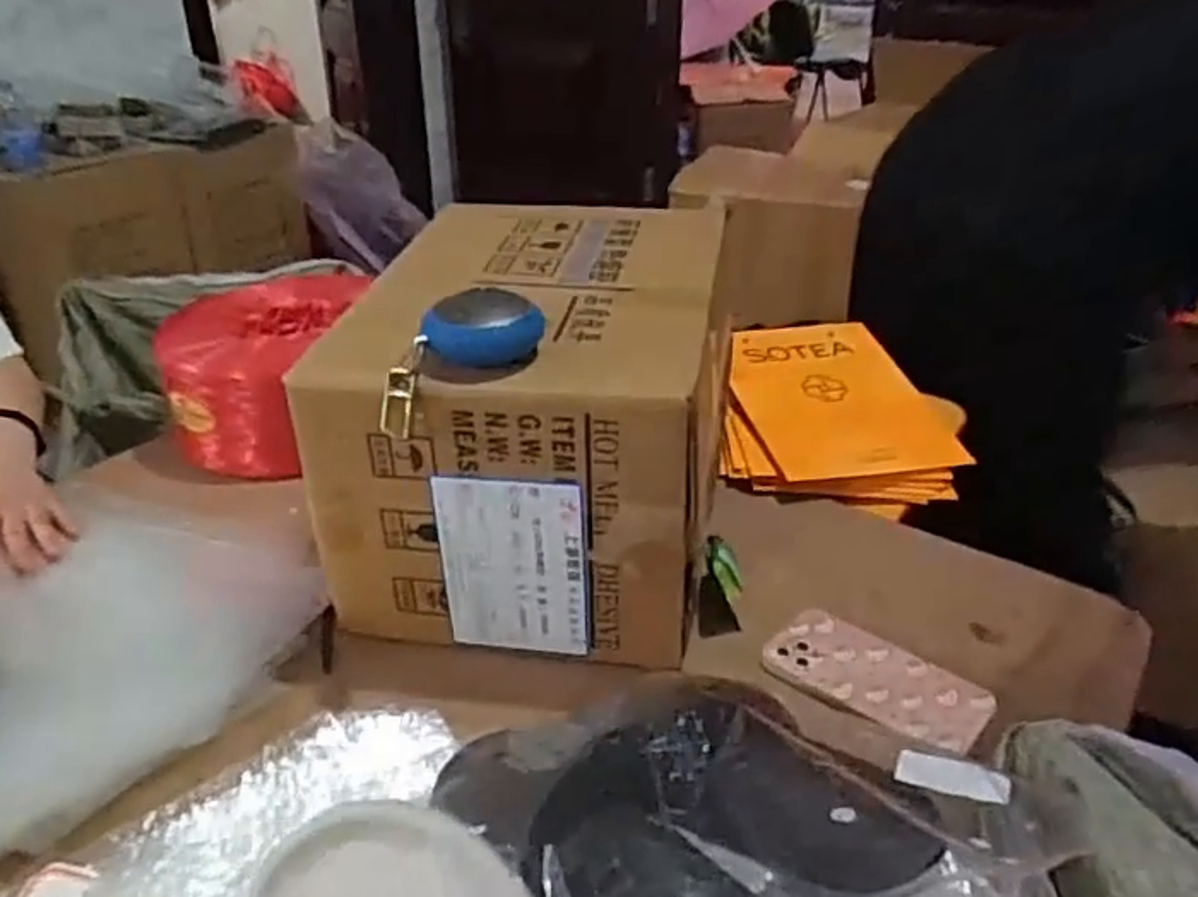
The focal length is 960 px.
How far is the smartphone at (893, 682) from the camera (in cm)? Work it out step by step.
Edges: (776, 633), (982, 731)
Real size across the line of sight ≈ 17.4 cm
Apparent size = sqrt((982 - 776)^2 + (731 - 633)^2) = 228 px
Distance from the camera = focal length * real size / apparent size = 960 * 17.4 / 228 = 73.3 cm
